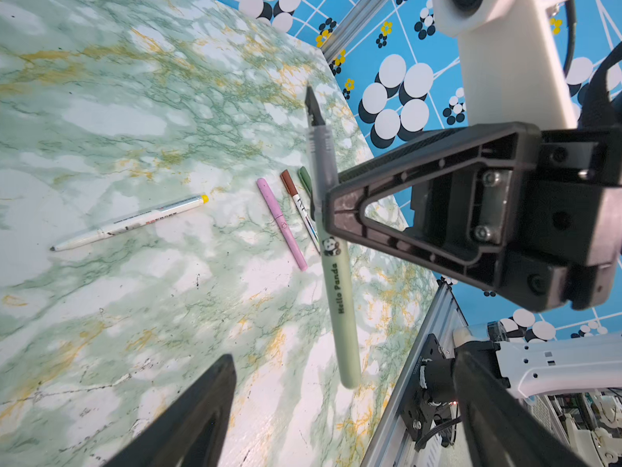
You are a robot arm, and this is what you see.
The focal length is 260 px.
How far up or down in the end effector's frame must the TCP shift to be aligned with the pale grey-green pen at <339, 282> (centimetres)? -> up 2 centimetres
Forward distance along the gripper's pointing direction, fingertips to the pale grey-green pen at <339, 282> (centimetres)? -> 2 centimetres
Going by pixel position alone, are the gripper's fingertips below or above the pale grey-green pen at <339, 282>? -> below
